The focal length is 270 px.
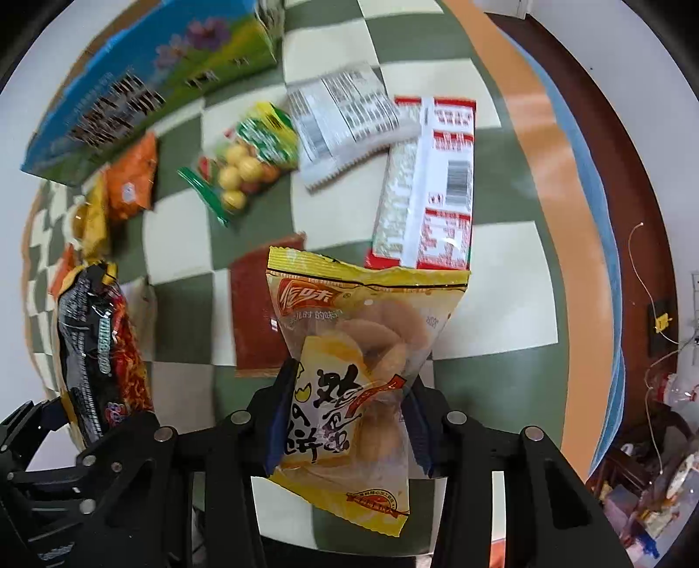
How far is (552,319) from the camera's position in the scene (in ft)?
0.48

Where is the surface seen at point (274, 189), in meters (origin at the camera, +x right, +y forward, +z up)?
(-0.057, 0.189, 0.081)

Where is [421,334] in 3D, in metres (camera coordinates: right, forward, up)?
(0.025, 0.089, -0.013)

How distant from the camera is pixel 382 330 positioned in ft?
0.29

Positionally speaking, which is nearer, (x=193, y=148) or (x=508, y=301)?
(x=508, y=301)

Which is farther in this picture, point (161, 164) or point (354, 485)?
point (161, 164)

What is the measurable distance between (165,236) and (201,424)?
173mm

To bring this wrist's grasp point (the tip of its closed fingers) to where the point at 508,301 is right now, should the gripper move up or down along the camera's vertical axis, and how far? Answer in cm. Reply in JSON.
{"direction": "up", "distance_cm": 3.3}

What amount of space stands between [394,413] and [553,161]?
0.22m

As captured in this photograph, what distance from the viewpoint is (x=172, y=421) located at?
198mm

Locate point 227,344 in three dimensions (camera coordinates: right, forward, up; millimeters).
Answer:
(-94, 192, -37)

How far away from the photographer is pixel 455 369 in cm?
15.7

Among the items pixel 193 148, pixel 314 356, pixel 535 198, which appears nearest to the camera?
pixel 314 356

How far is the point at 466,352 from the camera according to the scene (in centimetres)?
15.6

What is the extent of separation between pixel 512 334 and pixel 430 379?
6.2 centimetres

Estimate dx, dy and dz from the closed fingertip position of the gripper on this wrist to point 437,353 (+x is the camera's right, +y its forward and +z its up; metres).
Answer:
(0.055, 0.030, 0.001)

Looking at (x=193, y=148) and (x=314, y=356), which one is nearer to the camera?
(x=314, y=356)

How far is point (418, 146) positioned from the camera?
0.540 feet

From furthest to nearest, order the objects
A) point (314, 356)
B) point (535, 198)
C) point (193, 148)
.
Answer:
point (193, 148) > point (535, 198) > point (314, 356)

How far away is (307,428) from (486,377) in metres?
0.12

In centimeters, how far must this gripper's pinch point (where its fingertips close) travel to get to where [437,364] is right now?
6.2

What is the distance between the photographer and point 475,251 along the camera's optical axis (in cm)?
15.8

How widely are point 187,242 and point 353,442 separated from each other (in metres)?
0.20

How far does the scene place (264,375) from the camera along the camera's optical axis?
184mm

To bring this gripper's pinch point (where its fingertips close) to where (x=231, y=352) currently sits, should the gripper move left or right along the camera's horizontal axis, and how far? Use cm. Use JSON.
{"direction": "left", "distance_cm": 9.1}

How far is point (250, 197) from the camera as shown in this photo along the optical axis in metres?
0.19
